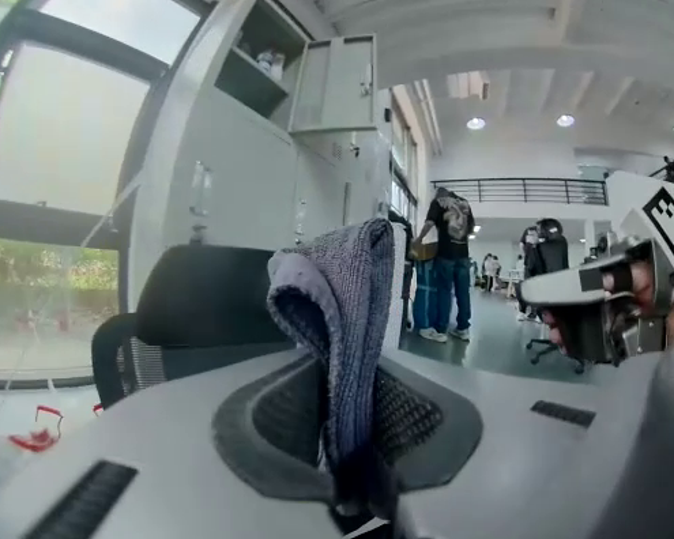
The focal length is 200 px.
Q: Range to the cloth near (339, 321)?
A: 79 millimeters.
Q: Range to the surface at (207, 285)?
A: 308 millimeters.
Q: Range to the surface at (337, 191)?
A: 761 millimeters.
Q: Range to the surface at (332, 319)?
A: 79 millimeters.
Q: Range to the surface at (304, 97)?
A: 518 millimeters.
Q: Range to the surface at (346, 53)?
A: 479 millimeters.
